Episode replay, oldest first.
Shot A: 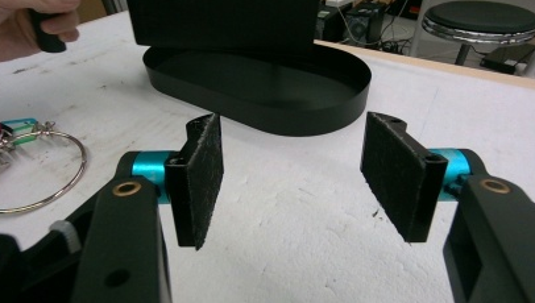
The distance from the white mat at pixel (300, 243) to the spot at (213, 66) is 0.29 m.
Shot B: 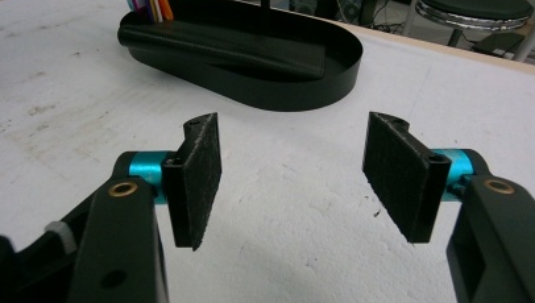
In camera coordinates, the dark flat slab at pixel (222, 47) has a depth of 0.25 m.
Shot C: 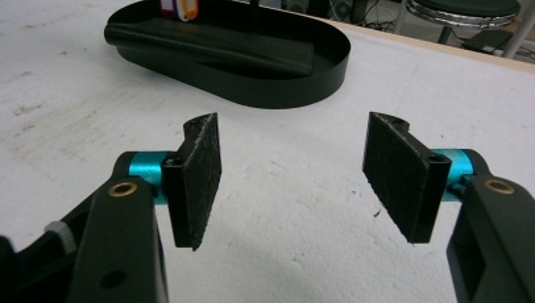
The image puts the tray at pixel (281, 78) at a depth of 0.25 m.
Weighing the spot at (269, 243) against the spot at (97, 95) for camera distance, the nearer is the spot at (269, 243).
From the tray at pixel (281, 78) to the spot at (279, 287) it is 0.17 m.
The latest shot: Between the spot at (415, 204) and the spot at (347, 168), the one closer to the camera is the spot at (415, 204).
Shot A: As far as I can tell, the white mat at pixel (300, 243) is 0.19 m from the camera.
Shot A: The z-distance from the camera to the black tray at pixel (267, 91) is 0.34 m.
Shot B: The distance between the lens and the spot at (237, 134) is 0.23 m.
